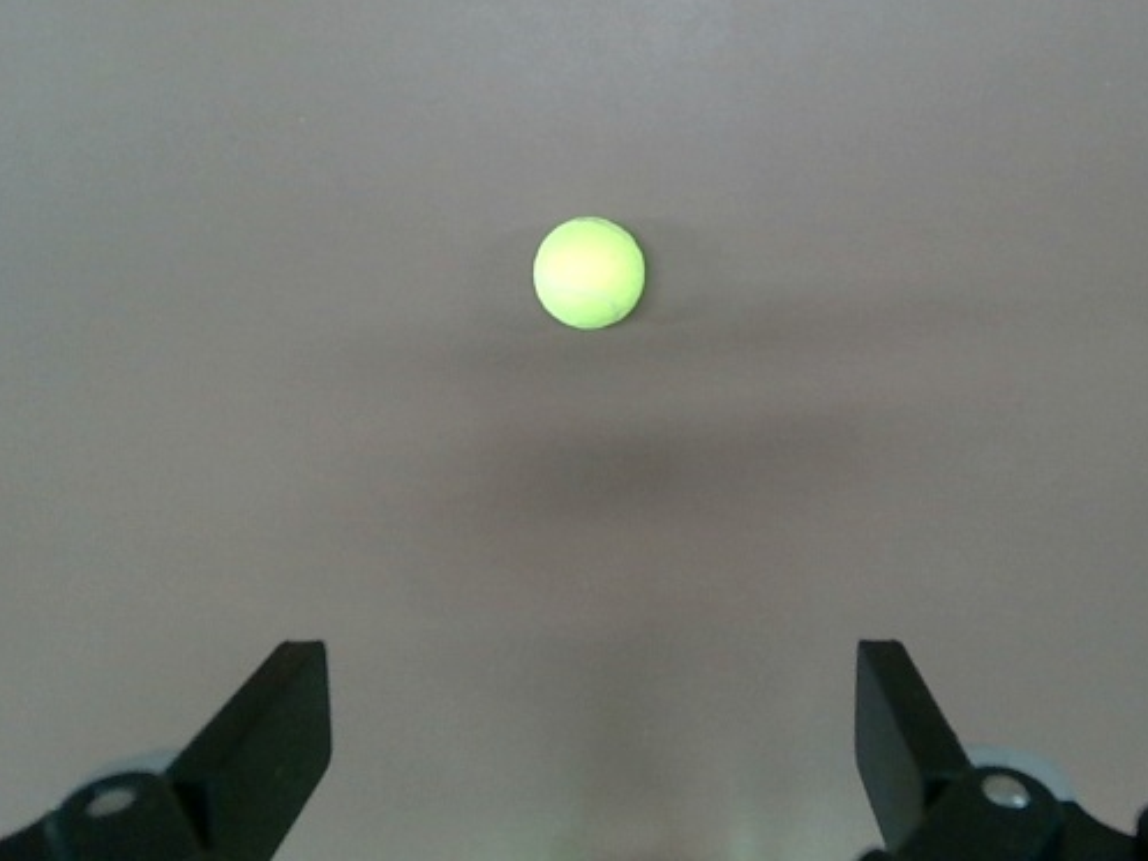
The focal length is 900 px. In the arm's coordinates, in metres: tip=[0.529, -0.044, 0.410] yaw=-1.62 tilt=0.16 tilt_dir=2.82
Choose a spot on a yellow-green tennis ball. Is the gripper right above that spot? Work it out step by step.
Yellow-green tennis ball: at (590, 261)
Going straight down, the gripper lands at: (663, 257)
Offset right in the picture ≈ -0.039 m
Offset up in the picture ≈ 0.007 m
Picture right, in the arm's axes = (cos(yaw), sin(yaw)) = (cos(-1.62), sin(-1.62)) = (-0.049, -0.999)
Picture up, in the arm's axes = (-sin(yaw), cos(yaw)) = (0.999, -0.049)
Move = offset right × picture right + offset up × picture up = -0.039 × (-0.049, -0.999) + 0.007 × (0.999, -0.049) = (0.009, 0.039) m
Target = tip + move = (0.529, -0.044) + (0.009, 0.039) = (0.538, -0.005) m
Distance to move = √(0.009² + 0.039²) = 0.040 m
Lined up (within 0.02 m)? 0.040 ≥ 0.02, so no
